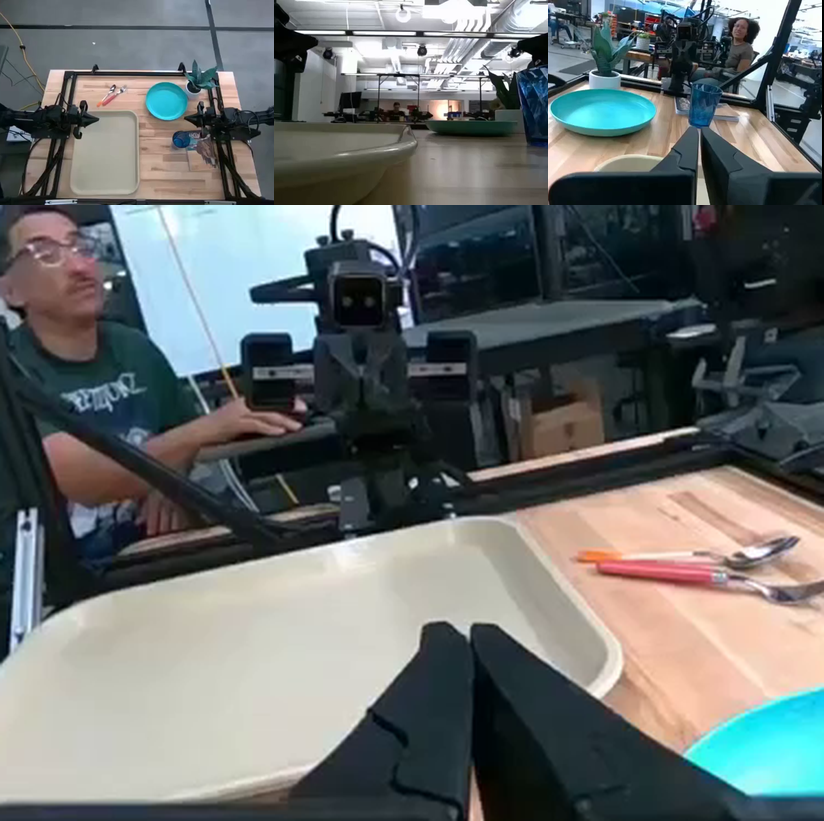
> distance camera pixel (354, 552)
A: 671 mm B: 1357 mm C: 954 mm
A
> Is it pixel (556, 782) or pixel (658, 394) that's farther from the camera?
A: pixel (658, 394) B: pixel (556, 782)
A
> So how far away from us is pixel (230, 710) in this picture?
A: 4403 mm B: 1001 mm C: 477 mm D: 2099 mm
C
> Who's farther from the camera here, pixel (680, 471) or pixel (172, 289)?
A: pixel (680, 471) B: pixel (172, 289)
B
